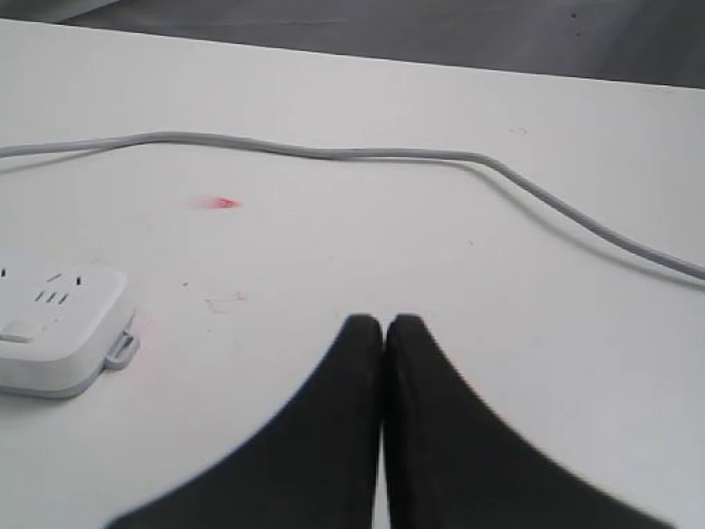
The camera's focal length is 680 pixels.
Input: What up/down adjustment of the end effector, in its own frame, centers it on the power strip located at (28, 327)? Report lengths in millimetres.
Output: 95 mm down
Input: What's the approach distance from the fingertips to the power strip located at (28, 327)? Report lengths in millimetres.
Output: 191 mm
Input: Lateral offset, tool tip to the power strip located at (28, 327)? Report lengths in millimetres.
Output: 167 mm to the left
